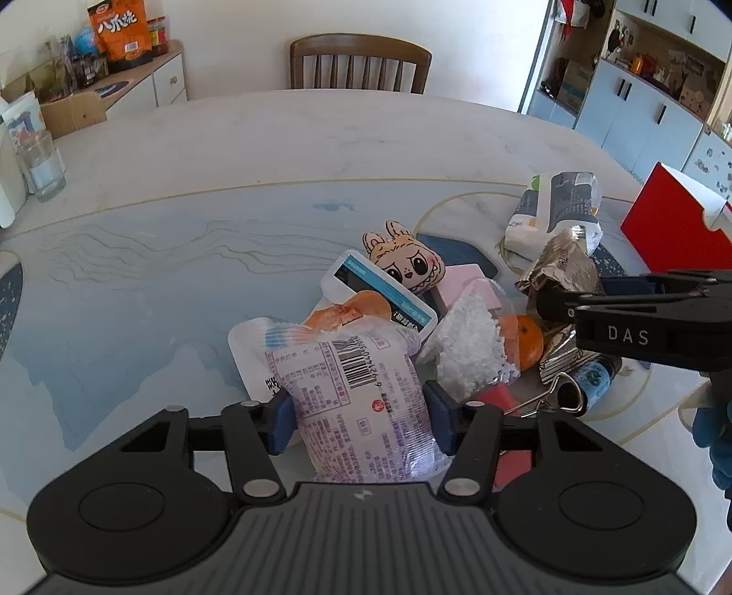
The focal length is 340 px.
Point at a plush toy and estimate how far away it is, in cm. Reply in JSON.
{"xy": [405, 259], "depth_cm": 21.5}
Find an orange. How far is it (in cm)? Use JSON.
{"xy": [519, 329], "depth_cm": 19.0}
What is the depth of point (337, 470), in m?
0.122
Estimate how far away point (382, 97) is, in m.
0.491
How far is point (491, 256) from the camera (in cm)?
27.1
